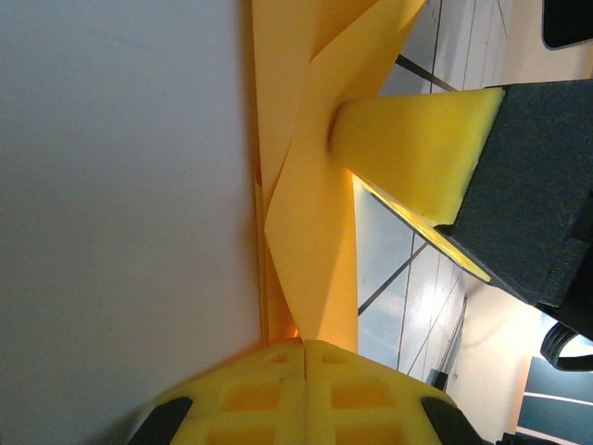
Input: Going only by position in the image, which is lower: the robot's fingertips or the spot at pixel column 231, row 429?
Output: the spot at pixel column 231, row 429
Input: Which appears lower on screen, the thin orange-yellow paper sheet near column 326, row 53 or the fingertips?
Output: the fingertips
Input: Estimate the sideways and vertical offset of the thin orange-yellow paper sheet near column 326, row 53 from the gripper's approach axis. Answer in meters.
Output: right: 0.006, then up: 0.070
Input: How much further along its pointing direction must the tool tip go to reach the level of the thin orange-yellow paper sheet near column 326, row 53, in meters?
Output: 0.031
